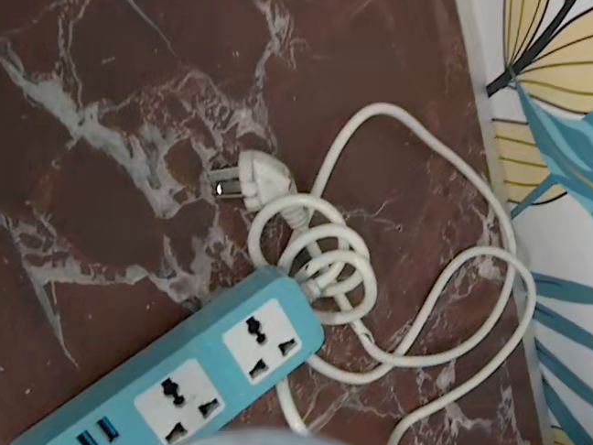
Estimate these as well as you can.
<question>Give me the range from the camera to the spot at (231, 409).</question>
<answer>363 millimeters</answer>
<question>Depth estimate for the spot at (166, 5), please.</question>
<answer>388 millimeters</answer>
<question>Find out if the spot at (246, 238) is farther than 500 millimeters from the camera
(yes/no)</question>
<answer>No</answer>
